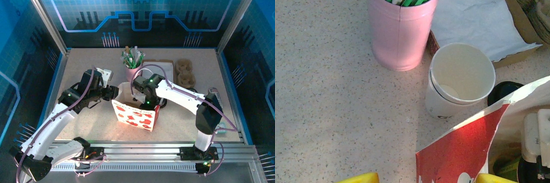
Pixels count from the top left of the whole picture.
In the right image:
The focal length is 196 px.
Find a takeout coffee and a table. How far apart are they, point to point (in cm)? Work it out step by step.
Takeout coffee: at (461, 79), depth ≈ 32.3 cm
Table: at (324, 102), depth ≈ 33.9 cm
Offset in the image plane ≈ 23.9 cm
Depth offset = 33.9 − 32.3 = 1.6 cm
Total distance = √(offset in the image plane² + depth offset²) = √(23.9² + 1.6²) = 24.0 cm
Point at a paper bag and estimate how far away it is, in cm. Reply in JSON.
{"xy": [454, 172], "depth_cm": 12.2}
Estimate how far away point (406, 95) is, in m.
0.368
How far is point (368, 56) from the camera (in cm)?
38.2
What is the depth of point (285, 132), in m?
0.313
